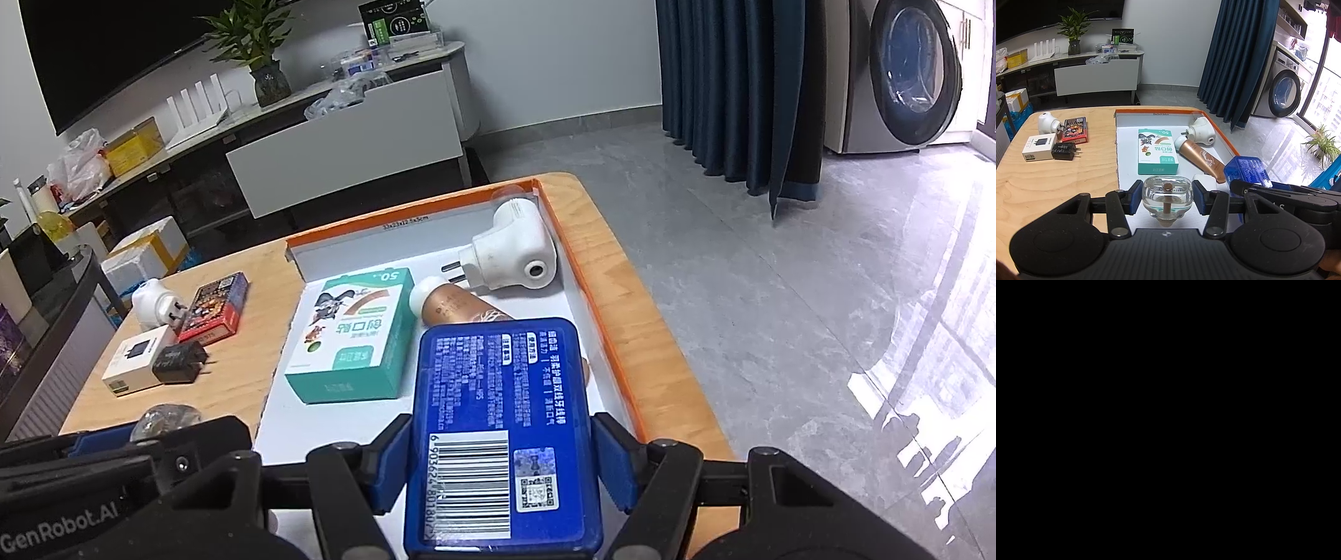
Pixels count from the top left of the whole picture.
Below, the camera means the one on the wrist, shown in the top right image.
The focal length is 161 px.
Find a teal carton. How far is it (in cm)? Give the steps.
Position in the image: (1156, 154)
Opposite edges: (1138, 152), (1175, 152)
Apparent size = 1175 - 1138 = 37 px
Actual size ~ 6.9 cm
Distance = focal length * actual size / apparent size = 161 * 6.9 / 37 = 30.0 cm
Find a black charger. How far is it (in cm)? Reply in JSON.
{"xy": [1064, 149], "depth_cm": 27.2}
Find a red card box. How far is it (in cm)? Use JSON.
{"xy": [1074, 131], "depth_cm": 32.3}
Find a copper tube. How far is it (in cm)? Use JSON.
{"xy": [1201, 158], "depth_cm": 31.4}
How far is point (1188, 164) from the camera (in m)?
0.33
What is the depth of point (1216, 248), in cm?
4.9
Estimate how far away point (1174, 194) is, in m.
0.13
